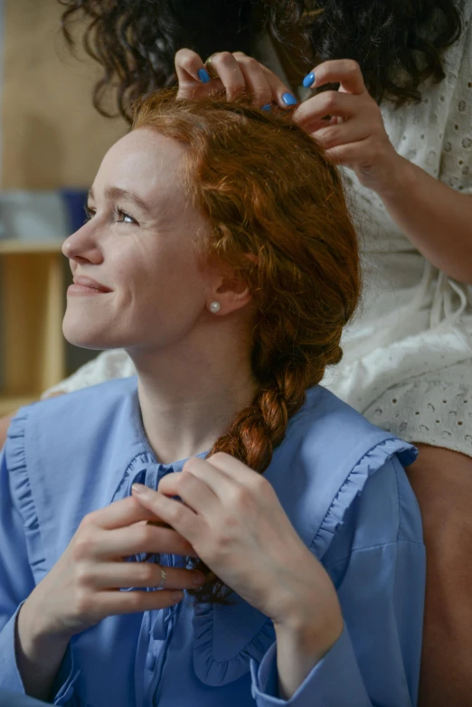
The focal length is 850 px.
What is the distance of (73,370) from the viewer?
3090mm

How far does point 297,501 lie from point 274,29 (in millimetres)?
696

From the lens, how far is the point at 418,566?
0.87 m

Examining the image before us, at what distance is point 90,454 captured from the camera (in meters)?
0.99

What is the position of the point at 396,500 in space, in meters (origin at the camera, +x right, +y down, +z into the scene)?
(0.17, 0.15, 0.88)

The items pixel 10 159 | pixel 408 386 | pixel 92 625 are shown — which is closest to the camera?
pixel 92 625

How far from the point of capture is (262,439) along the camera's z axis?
0.87 m

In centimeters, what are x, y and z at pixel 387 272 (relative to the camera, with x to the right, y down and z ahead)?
(21, -11, 120)

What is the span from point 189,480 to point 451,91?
71 centimetres

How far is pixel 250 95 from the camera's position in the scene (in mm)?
1006

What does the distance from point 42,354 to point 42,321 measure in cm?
12

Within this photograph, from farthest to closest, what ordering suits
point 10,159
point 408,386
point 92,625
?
point 10,159, point 408,386, point 92,625

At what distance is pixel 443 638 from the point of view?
0.86 meters

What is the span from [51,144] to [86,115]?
0.50 feet

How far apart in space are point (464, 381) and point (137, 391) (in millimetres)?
392

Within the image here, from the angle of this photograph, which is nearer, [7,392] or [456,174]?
[456,174]

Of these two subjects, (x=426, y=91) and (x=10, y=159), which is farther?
(x=10, y=159)

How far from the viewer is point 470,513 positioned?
90 centimetres

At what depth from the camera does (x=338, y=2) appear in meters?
1.15

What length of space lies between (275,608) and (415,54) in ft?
2.60

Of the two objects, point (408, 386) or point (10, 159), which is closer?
point (408, 386)

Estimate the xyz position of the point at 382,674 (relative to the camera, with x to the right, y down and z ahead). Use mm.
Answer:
(143, 314, 831)

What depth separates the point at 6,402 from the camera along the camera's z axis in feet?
9.11
